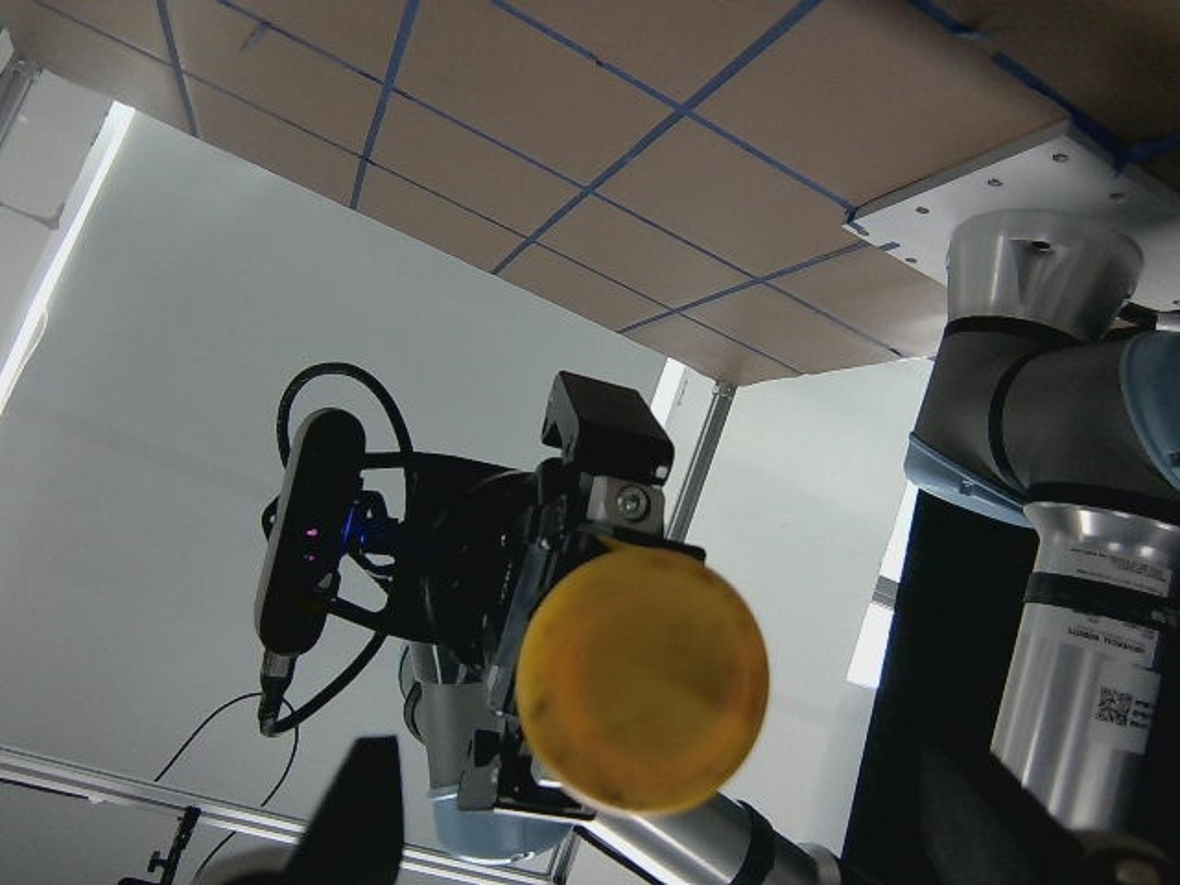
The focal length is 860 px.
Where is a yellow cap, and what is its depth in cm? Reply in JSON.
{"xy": [640, 672], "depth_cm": 13.9}
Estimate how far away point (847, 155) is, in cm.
72.4
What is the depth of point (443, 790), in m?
0.42
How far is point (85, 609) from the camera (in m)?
2.33
